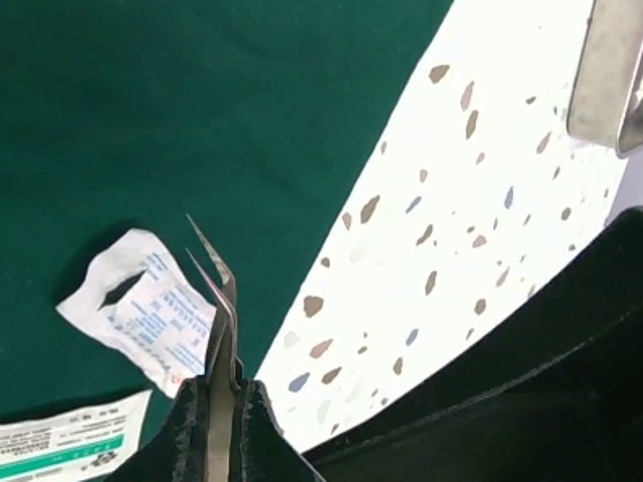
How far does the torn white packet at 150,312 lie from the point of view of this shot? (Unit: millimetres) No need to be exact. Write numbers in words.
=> two hundred eighty-one millimetres
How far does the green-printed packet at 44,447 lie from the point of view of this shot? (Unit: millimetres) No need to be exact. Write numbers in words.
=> two hundred seventy-four millimetres
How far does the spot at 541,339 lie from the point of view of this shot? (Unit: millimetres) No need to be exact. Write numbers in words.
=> one hundred forty-eight millimetres
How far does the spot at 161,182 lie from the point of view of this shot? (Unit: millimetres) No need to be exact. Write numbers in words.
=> two hundred seventy-seven millimetres
